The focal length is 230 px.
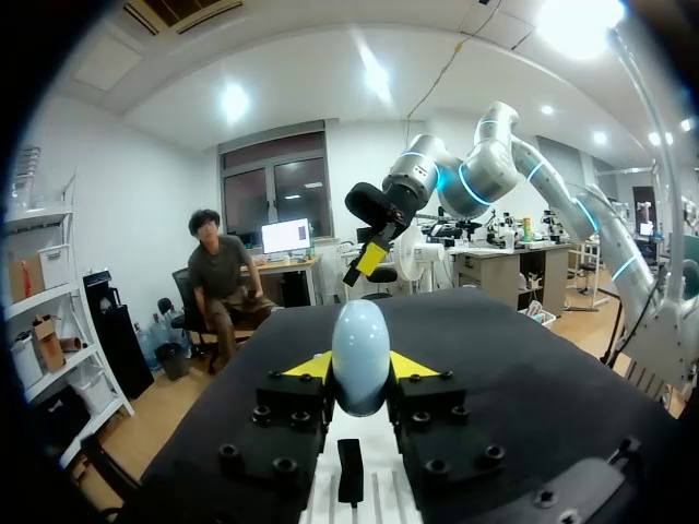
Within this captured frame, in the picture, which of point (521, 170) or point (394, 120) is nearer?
point (521, 170)

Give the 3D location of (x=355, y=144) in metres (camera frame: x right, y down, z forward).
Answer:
(-0.056, -1.568, 2.651)

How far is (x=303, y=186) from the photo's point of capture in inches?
111.89

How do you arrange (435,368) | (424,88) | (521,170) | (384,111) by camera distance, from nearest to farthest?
1. (435,368)
2. (521,170)
3. (424,88)
4. (384,111)

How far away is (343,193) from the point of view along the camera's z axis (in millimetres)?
2741

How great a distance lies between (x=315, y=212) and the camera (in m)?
2.887

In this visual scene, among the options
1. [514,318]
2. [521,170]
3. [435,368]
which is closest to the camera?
[435,368]

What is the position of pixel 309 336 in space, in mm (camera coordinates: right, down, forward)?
(-117, 162, 510)

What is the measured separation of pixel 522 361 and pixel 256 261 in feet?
7.734

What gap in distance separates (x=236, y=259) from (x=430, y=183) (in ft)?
4.625

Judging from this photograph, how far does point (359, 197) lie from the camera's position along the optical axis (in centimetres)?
36.2

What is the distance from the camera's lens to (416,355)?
38.1 centimetres

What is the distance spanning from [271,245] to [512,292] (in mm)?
2272

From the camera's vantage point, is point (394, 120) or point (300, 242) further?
point (394, 120)

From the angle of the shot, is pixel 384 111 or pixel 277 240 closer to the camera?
pixel 277 240

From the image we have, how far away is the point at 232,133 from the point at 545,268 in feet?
12.217

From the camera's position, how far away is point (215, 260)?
129.1 centimetres

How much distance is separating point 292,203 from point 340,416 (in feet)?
9.701

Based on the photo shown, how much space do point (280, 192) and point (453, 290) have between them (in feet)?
9.089

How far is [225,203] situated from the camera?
2.866 metres

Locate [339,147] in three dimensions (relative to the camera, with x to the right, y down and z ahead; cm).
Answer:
(-26.6, -152.8, 266.2)

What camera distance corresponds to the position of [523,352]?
1.017ft

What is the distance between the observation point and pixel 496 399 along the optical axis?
0.748ft
